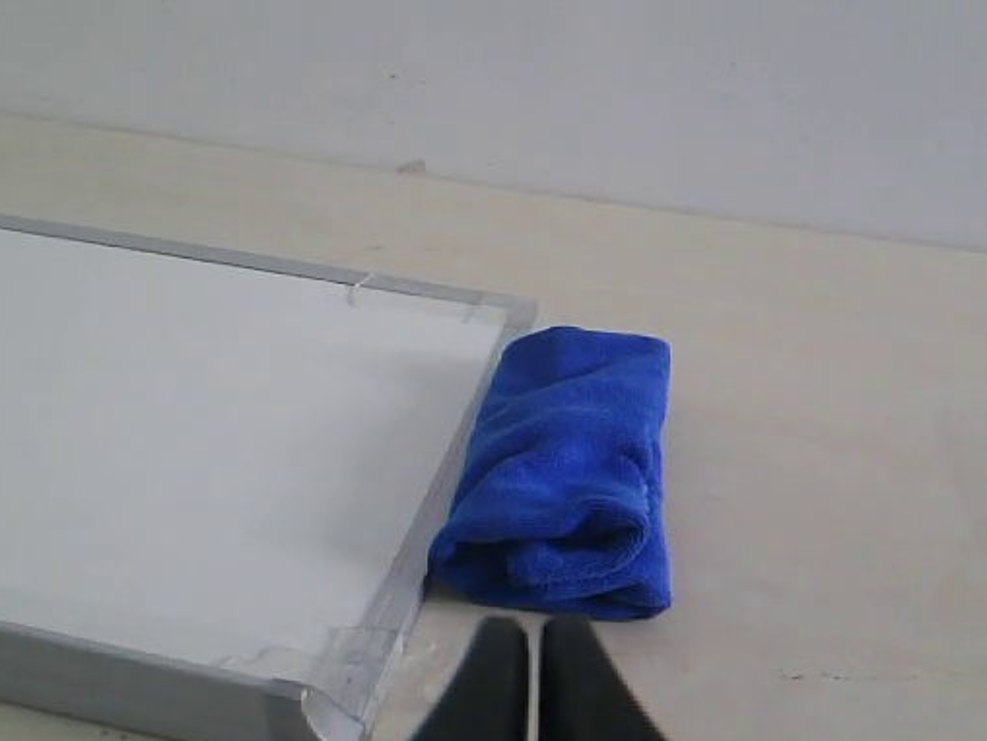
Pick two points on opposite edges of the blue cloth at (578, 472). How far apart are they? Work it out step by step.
True span ~ 8.2 cm
Endpoints: (465, 459), (661, 482)
Span in pixels = sqrt((661 - 465)**2 + (482 - 459)**2) = 197 px
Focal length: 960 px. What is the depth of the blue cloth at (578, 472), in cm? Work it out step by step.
Depth = focal length * true span / span in pixels = 960 * 8.2 / 197 = 40.0 cm
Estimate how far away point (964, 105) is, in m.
0.579
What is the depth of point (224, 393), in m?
0.448
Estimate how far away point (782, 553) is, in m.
0.390
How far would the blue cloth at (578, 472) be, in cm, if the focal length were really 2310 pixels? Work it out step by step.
Depth = focal length * true span / span in pixels = 2310 * 8.2 / 197 = 96.2 cm
